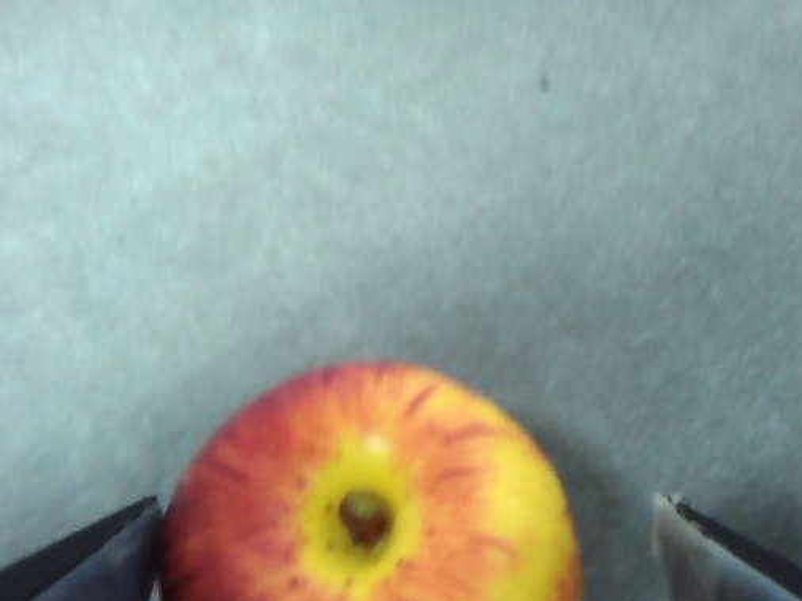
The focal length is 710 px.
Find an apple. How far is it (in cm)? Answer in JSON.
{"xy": [368, 551], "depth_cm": 11.3}
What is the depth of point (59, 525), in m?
0.184
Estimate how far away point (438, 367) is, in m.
0.182
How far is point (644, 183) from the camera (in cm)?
19.0
